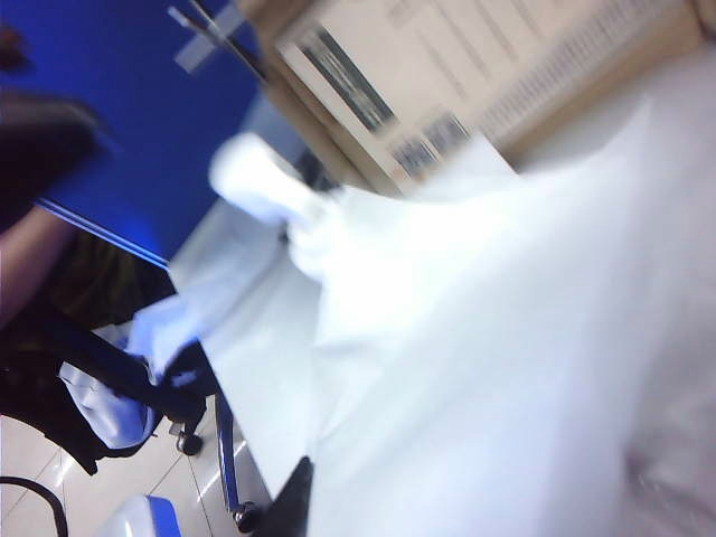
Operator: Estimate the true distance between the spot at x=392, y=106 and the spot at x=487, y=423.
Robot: Close to 16.3 cm.
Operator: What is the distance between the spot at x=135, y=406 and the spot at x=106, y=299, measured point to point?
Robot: Estimated: 19.2 cm.
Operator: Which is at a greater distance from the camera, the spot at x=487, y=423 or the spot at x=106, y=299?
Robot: the spot at x=106, y=299
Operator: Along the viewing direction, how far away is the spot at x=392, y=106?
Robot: 26.7 cm.
